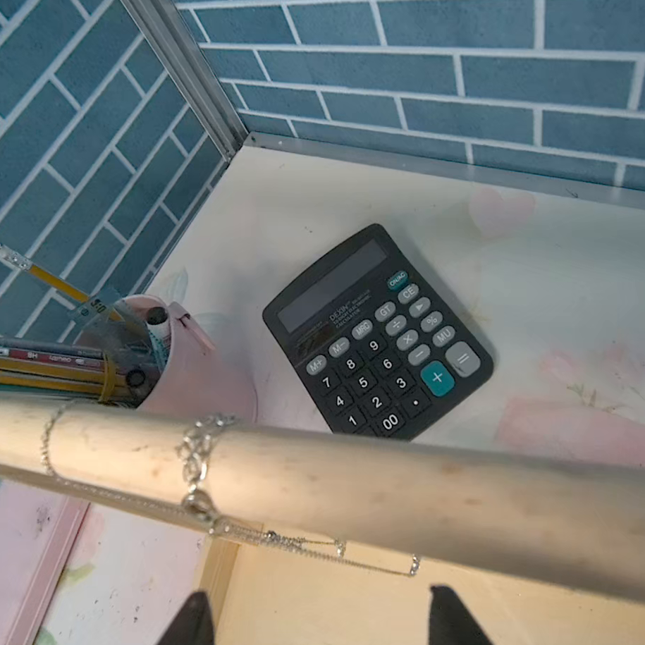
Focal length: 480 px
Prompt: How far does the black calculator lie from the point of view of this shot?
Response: The depth is 13.7 in.

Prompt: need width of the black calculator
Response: The black calculator: about 4.6 in.

